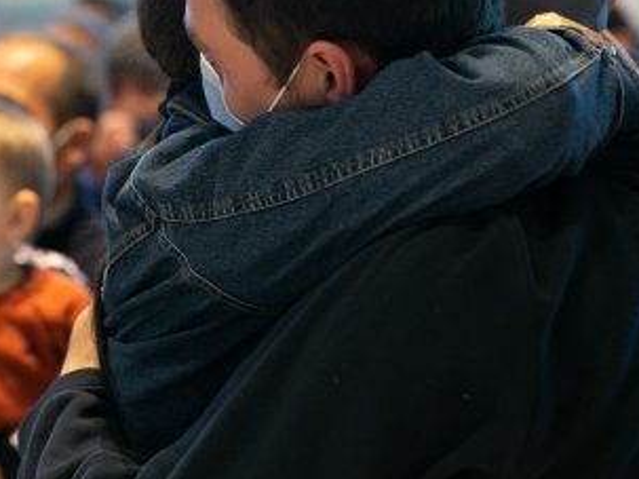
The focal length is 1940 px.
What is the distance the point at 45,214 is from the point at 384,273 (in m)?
1.73

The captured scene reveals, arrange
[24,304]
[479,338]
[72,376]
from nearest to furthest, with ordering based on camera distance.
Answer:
1. [479,338]
2. [72,376]
3. [24,304]

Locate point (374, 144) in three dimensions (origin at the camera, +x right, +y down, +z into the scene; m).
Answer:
(0.04, -0.06, 1.31)

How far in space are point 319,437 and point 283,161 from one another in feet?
0.62

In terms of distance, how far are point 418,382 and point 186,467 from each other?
173 mm

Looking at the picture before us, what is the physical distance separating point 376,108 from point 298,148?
0.06 m

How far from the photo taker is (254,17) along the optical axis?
137 centimetres

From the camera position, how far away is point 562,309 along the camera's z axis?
1349 millimetres

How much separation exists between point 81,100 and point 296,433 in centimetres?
220

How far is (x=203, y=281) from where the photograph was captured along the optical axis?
135 centimetres

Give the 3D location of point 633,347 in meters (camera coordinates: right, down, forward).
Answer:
(0.22, 0.08, 1.37)

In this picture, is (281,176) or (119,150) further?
(119,150)

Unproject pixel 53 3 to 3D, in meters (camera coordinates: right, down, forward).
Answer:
(-1.74, -1.55, 12.61)

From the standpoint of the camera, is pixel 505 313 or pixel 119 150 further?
pixel 119 150

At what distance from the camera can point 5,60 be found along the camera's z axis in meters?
3.41

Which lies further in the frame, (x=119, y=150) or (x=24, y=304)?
(x=119, y=150)

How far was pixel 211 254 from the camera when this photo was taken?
134 cm

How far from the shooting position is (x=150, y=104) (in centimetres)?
401

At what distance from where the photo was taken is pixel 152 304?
1.40m

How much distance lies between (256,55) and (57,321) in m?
1.17

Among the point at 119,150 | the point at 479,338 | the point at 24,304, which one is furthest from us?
the point at 119,150

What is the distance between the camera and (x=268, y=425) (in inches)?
51.7
